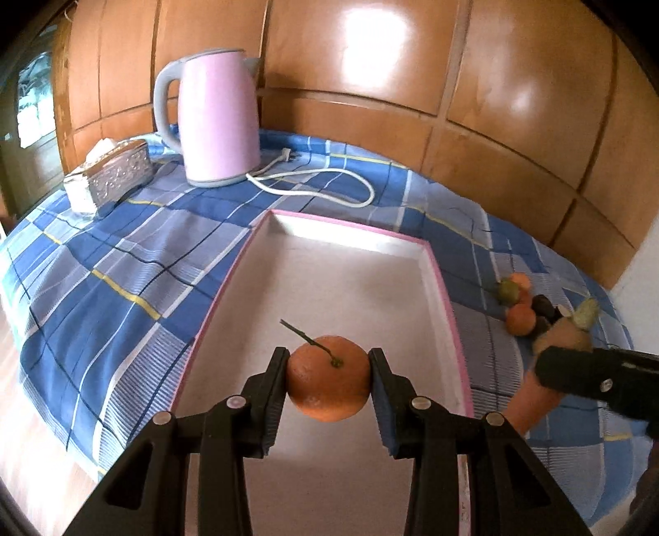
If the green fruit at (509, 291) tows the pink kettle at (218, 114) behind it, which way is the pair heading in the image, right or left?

right

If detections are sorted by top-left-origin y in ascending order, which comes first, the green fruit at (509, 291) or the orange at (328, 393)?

the green fruit

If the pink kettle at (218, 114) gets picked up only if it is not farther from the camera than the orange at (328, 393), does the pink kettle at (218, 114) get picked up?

no

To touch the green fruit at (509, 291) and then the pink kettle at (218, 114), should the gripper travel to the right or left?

left

